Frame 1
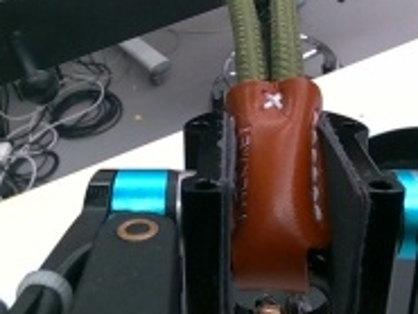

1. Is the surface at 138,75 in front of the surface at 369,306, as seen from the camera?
Nope.
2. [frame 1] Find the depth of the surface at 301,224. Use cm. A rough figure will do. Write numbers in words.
Nine centimetres.
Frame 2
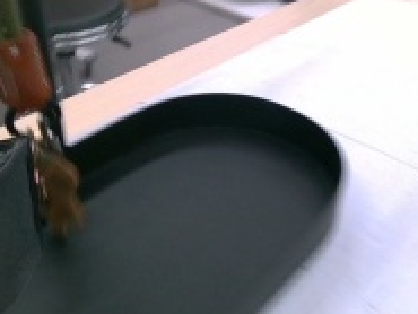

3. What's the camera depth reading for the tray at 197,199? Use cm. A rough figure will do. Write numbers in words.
Thirty-two centimetres.
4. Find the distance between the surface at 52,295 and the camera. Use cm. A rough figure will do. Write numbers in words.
Twenty-six centimetres.
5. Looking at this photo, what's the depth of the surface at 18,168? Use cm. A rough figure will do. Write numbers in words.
Nine centimetres.
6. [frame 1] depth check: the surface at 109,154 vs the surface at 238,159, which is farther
The surface at 109,154.
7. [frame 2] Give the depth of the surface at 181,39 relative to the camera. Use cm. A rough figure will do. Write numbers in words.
Two hundred sixteen centimetres.
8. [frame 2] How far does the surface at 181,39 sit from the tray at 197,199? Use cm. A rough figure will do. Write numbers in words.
One hundred ninety-three centimetres.
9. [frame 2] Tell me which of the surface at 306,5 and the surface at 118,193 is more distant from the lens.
The surface at 306,5.
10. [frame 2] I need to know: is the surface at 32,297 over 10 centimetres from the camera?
Yep.
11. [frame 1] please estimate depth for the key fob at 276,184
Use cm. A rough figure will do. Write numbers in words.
Nine centimetres.
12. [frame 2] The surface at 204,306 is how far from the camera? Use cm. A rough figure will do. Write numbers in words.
Twenty-five centimetres.
